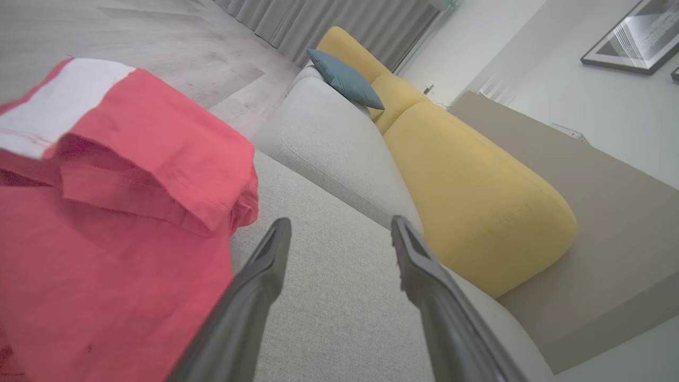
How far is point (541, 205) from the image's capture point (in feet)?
2.22

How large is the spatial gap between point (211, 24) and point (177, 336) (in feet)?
9.24

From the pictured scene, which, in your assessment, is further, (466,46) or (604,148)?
(466,46)

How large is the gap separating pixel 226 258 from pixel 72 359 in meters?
0.09

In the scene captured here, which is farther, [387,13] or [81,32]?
[387,13]

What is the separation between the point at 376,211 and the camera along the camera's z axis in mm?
712

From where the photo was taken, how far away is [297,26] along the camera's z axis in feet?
10.14

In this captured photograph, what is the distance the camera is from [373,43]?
322.7 cm

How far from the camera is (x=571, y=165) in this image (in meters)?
0.91

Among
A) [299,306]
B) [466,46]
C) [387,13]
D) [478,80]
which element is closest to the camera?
[299,306]

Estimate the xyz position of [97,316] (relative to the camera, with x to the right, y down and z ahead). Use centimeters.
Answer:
(-10.8, 5.1, 11.1)

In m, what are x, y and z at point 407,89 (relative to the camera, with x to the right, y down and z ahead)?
(0.471, -0.783, 1.793)

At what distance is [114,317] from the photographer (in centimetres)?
11.6

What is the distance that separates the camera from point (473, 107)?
1.60 metres

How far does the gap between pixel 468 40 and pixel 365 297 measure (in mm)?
2492

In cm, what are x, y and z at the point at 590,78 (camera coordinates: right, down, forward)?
(130.2, -64.3, 127.4)

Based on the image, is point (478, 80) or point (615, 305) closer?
point (615, 305)

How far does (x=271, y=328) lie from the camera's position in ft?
0.74

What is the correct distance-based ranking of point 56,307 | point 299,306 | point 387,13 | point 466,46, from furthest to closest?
1. point 387,13
2. point 466,46
3. point 299,306
4. point 56,307

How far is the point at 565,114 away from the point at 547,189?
3.115 feet

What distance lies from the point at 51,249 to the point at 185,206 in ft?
0.19

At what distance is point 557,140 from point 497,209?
1.954ft

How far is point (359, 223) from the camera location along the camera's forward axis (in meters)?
0.48
